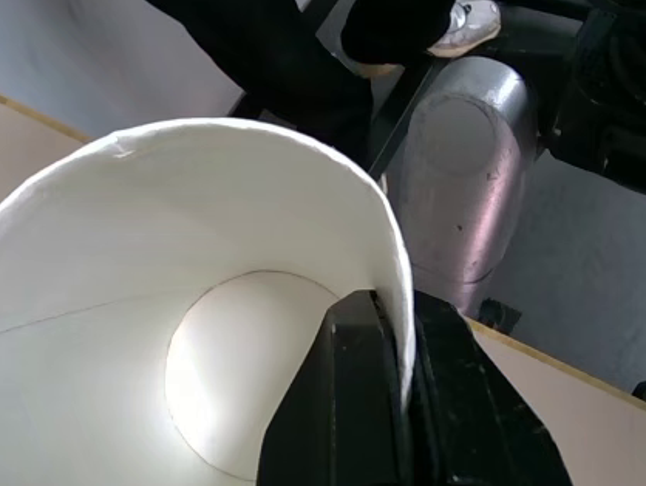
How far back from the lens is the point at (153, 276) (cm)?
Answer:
Roughly 12.2 cm.
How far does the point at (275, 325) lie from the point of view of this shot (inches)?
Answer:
Close to 5.4 in.
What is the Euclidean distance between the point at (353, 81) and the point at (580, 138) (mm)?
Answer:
That's roughly 612 mm.
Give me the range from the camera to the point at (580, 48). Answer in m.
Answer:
I'd say 0.363 m.
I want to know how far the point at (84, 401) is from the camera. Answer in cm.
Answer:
11.2 cm, roughly.
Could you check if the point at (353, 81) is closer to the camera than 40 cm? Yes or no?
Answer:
No.
